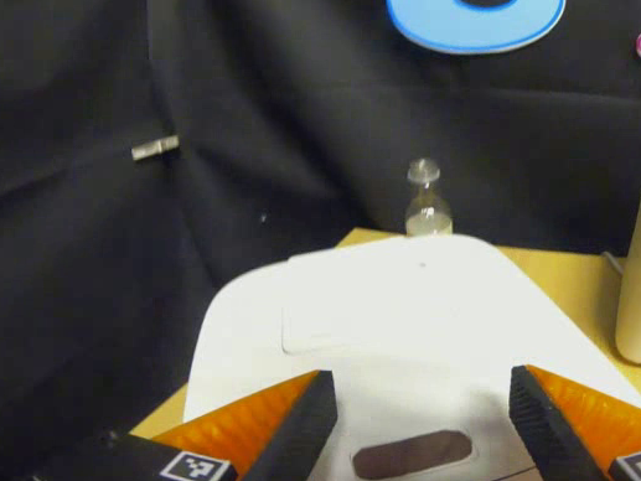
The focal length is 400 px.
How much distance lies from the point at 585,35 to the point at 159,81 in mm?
827

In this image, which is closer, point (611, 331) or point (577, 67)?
point (611, 331)

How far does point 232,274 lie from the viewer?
978mm

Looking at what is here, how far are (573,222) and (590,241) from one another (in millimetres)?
55

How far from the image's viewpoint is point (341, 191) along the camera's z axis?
0.769m

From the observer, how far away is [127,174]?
2.534 ft

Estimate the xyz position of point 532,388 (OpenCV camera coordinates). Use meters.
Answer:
(0.073, 0.065, 0.122)

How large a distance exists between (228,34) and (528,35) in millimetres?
562

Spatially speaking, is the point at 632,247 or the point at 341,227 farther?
the point at 341,227

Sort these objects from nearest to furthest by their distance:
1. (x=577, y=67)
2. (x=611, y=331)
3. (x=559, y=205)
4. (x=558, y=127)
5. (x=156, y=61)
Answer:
1. (x=611, y=331)
2. (x=577, y=67)
3. (x=558, y=127)
4. (x=559, y=205)
5. (x=156, y=61)

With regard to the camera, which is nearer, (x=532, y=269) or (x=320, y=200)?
(x=532, y=269)

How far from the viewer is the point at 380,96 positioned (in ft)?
2.018

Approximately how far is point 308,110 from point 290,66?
101mm

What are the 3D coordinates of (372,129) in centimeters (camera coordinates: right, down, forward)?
(8.6, -21.7, 65.5)

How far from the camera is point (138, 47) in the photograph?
703 mm

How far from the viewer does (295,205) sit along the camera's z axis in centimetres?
84.1

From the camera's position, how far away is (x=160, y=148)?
31.43 inches

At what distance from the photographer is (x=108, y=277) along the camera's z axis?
2.541ft

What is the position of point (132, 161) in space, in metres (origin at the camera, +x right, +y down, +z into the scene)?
(-0.414, -0.173, 0.773)

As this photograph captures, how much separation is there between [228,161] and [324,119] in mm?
268

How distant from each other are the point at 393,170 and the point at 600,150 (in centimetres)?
35.8

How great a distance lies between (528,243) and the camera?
2.076ft

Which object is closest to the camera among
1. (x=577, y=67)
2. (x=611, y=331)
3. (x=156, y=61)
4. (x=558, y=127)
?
(x=611, y=331)
